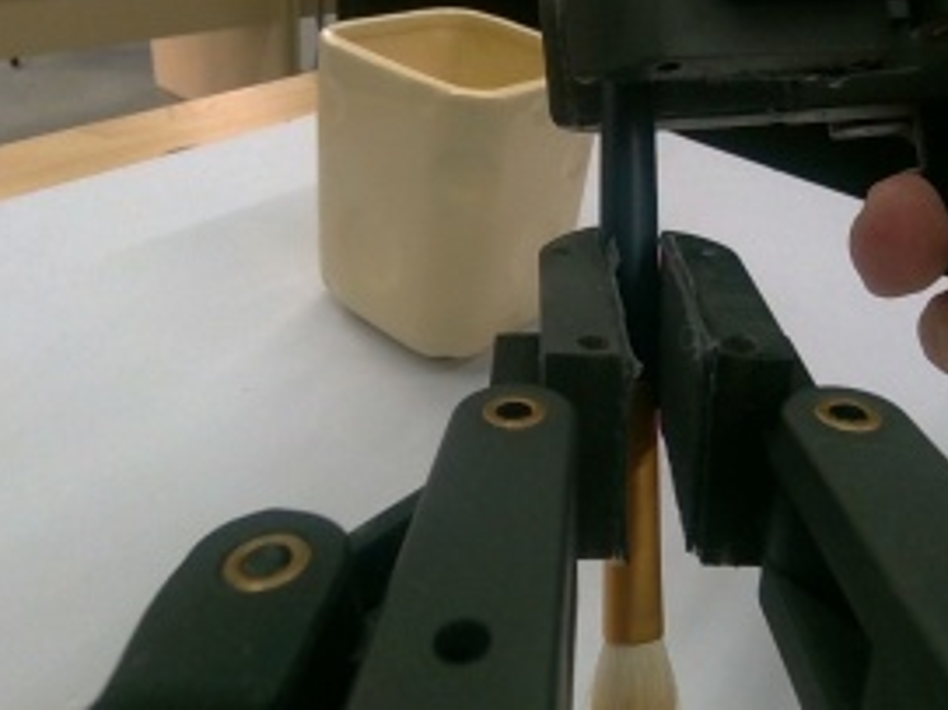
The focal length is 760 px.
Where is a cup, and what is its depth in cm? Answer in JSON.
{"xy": [449, 162], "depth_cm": 24.3}
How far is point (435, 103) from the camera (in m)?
0.235
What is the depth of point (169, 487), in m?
0.229
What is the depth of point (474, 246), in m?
0.261
